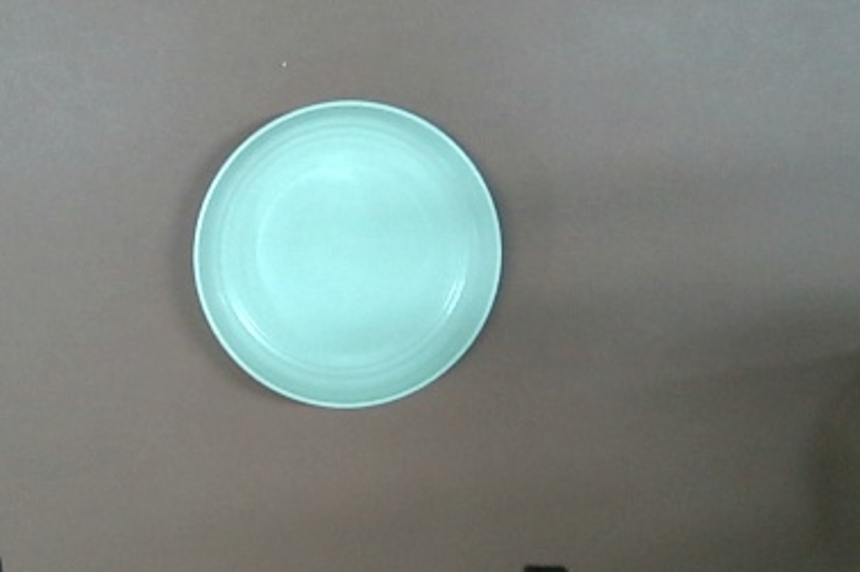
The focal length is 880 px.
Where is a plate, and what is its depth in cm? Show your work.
Position in the image: (348, 239)
Edge pixels: (238, 363), (457, 145)
Apparent size = √((457 − 238)² + (363 − 145)²) = 309 px
Physical size ≈ 18.6 cm
Distance = focal length × physical size ÷ apparent size = 880 × 18.6 ÷ 309 = 53.0 cm
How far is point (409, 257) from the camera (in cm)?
54.1
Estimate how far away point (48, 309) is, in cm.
54.9
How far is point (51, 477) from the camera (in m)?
0.565
